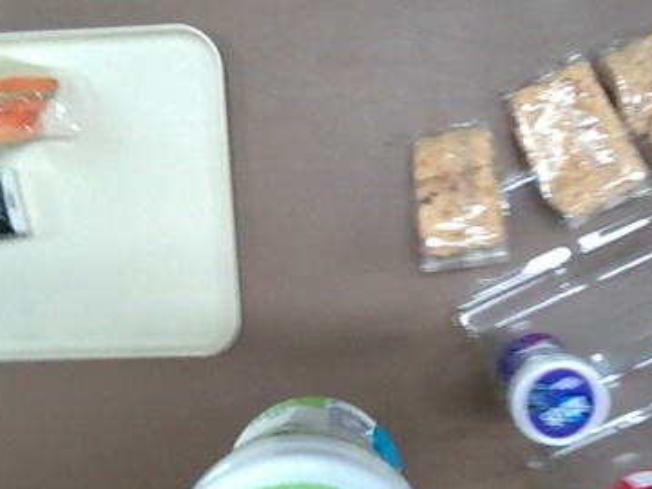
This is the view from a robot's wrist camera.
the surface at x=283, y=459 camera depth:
0.126 m
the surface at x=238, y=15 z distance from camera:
0.571 m
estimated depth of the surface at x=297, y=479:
0.124 m
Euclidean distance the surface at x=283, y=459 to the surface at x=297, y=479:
0.005 m
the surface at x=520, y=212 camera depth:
0.560 m
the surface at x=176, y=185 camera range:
0.586 m
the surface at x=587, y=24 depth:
0.546 m
